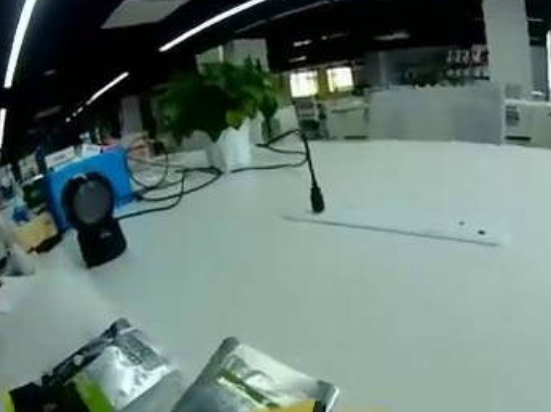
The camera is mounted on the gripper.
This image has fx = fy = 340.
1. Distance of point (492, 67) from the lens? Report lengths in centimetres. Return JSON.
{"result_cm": 396.6}
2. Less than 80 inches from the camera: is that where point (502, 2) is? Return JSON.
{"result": false}
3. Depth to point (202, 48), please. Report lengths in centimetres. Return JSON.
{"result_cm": 544.7}
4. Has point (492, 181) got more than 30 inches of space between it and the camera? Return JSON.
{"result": false}
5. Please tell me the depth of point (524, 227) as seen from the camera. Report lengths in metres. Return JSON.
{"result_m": 0.318}
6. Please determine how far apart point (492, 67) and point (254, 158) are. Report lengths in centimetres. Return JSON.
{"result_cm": 473.2}
